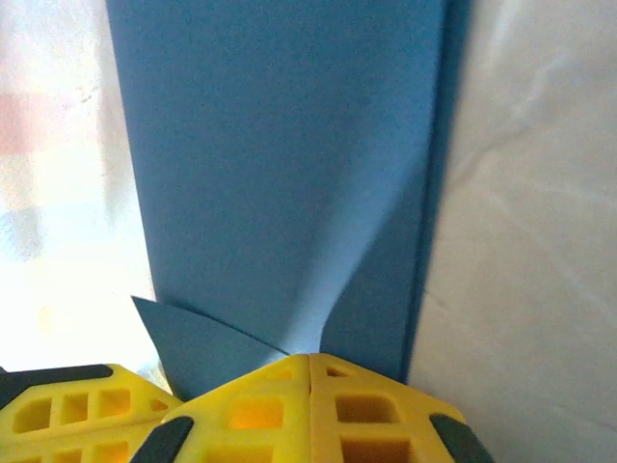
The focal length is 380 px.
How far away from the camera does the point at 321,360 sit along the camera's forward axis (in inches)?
3.35

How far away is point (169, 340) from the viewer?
14.3 cm

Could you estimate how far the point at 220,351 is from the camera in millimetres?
122

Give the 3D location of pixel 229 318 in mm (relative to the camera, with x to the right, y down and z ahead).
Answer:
(-22, 26, 114)

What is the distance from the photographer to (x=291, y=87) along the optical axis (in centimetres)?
7.6

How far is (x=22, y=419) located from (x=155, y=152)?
0.319ft

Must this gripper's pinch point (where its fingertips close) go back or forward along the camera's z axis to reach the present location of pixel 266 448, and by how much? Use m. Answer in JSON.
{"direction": "back", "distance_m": 0.034}

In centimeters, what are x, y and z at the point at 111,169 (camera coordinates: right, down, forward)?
(-7.1, -2.4, 13.9)

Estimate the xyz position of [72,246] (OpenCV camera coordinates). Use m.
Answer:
(-0.118, 0.007, 0.191)

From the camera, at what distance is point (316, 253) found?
0.084 metres

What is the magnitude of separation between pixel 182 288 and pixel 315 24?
0.093m

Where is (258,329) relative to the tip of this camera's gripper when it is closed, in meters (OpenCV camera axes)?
(-0.014, -0.008, 0.013)

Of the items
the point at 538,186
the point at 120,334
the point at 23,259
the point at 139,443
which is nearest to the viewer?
the point at 538,186

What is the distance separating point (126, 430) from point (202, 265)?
0.066 meters

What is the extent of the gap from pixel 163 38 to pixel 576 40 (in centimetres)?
9.2

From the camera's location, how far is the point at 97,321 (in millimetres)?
198

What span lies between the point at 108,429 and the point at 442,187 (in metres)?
0.132

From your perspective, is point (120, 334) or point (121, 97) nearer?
point (121, 97)

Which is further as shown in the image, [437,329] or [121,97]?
[121,97]

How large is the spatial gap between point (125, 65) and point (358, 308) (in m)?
0.099

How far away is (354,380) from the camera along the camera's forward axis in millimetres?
76

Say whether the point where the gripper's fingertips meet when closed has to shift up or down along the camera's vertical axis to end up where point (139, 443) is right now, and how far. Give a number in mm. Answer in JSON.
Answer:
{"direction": "down", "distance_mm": 35}

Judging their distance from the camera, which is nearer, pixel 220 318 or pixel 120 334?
pixel 220 318

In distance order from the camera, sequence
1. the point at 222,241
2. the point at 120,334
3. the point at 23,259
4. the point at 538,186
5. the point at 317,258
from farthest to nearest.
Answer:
1. the point at 23,259
2. the point at 120,334
3. the point at 222,241
4. the point at 317,258
5. the point at 538,186

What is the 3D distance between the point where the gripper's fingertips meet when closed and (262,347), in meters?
0.019

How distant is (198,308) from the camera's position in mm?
125

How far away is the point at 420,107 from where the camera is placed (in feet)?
0.199
